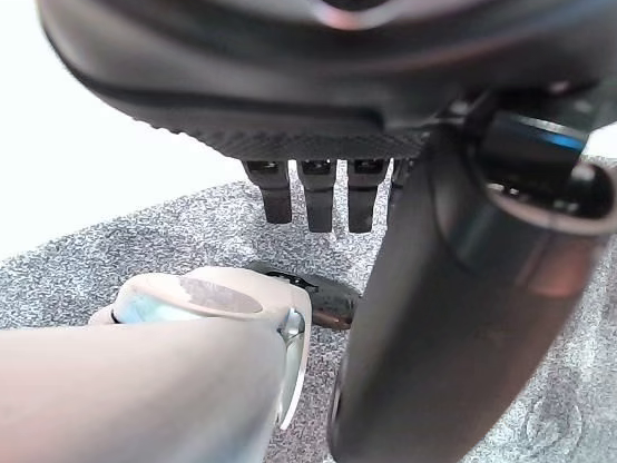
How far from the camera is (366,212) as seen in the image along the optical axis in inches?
7.36

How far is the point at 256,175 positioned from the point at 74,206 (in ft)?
1.441

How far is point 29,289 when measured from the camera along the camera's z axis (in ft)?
1.494

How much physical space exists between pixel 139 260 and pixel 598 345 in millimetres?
716

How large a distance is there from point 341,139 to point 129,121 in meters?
0.504

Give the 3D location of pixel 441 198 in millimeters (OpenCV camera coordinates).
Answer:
(22, -5, 55)

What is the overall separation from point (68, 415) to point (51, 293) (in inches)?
18.53

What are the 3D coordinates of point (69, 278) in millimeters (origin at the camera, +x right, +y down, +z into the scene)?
(-310, 63, 461)

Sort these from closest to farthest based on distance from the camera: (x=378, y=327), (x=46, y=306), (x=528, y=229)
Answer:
(x=528, y=229), (x=378, y=327), (x=46, y=306)

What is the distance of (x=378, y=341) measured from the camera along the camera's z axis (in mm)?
69

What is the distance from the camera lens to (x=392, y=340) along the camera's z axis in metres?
0.065

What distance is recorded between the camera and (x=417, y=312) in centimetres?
6.0

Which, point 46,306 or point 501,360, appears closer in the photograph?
point 501,360

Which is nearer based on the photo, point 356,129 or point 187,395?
point 356,129

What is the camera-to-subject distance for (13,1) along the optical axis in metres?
0.492

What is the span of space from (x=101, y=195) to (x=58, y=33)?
1.604 ft

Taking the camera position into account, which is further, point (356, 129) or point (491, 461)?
point (491, 461)

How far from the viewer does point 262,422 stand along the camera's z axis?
0.175m

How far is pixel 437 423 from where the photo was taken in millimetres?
72

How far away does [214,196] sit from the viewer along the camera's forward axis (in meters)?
0.489

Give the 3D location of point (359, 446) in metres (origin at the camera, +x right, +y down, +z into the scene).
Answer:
(0.013, 0.056, 0.084)

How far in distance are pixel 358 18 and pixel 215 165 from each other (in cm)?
47.3

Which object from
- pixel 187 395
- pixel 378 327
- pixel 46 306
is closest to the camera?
pixel 378 327
